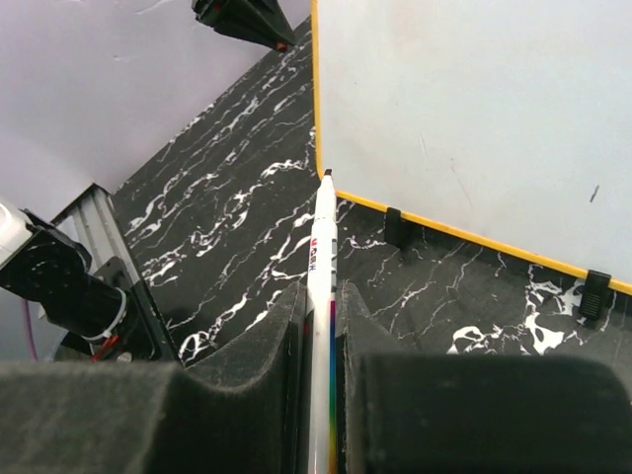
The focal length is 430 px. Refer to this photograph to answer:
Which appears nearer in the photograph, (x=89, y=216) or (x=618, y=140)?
(x=618, y=140)

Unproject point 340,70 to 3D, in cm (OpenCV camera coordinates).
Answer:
(2.1, -14.0, 36.2)

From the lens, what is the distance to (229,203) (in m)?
0.536

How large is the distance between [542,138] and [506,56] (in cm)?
5.6

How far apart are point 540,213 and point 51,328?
592 mm

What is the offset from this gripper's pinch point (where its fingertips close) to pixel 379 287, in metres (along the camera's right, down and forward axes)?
(0.053, 0.025, 0.218)

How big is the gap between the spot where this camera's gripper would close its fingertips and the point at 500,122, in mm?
198

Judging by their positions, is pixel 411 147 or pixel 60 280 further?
pixel 60 280

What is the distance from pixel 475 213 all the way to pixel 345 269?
13.3 centimetres

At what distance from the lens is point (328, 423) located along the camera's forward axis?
103 mm

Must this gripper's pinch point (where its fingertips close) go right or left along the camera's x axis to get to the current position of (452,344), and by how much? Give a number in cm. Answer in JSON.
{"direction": "right", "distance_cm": 10.0}

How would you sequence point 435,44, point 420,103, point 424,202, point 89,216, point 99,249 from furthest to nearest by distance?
point 89,216 > point 99,249 > point 424,202 > point 420,103 > point 435,44

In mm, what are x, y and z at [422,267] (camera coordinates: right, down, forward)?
(90, 26, 358)

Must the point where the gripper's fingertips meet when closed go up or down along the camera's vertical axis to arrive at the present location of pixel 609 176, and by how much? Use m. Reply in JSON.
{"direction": "up", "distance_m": 0.055}

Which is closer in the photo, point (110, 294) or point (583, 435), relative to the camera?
point (583, 435)

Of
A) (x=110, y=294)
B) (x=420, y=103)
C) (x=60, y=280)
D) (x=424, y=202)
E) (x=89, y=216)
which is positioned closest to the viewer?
(x=420, y=103)

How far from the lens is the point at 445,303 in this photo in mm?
330

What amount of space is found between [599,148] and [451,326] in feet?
0.516

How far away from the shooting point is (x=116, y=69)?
0.663 meters

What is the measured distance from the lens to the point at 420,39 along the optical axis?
299 millimetres

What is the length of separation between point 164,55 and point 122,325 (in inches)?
16.94

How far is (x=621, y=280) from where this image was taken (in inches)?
9.78

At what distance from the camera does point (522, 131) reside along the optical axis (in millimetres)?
266

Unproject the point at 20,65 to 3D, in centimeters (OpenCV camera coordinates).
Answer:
(-40.0, -23.2, 60.5)

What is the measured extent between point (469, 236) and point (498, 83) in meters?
0.111

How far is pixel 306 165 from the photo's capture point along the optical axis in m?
0.505

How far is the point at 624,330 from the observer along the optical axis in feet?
0.855
